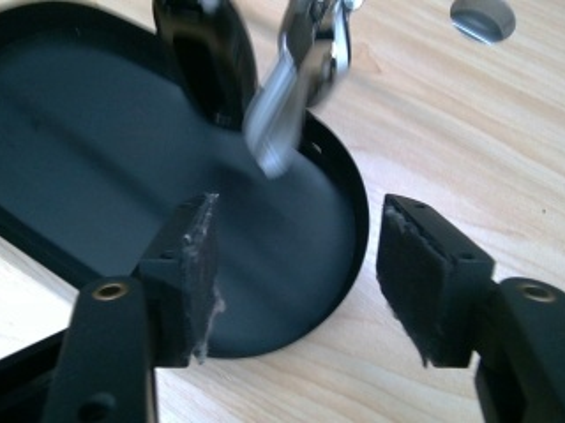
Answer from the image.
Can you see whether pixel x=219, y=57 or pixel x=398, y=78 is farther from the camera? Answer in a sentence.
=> Between pixel x=398, y=78 and pixel x=219, y=57, the one that lies farther from the camera is pixel x=398, y=78.
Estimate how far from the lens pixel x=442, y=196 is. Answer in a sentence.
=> From where the picture was taken, pixel x=442, y=196 is about 9.9in away.
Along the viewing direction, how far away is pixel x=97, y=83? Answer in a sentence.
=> From where the picture was taken, pixel x=97, y=83 is about 10.4in away.
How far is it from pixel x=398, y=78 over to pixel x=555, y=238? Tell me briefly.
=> As the crow flies, pixel x=398, y=78 to pixel x=555, y=238 is 5.8in.
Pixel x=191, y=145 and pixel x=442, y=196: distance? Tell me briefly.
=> From pixel x=191, y=145 to pixel x=442, y=196 it is 6.6in.
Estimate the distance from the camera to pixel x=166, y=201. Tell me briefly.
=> The camera's distance to pixel x=166, y=201 comes out to 9.5in.
